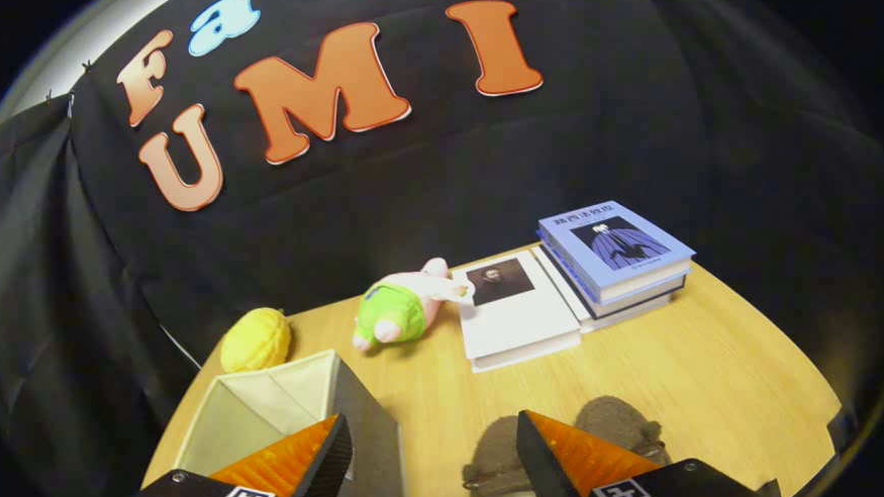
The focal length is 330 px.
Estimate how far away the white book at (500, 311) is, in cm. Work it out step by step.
Actual size: about 16.3 cm
Edge pixels: (460, 323), (561, 293)
Size in pixels = sqrt((561 - 460)^2 + (323 - 293)^2) = 105 px
Distance = focal length * actual size / size in pixels = 330 * 16.3 / 105 = 51.2 cm
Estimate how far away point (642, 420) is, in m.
0.225
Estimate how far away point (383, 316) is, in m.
0.477
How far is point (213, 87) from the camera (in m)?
0.553
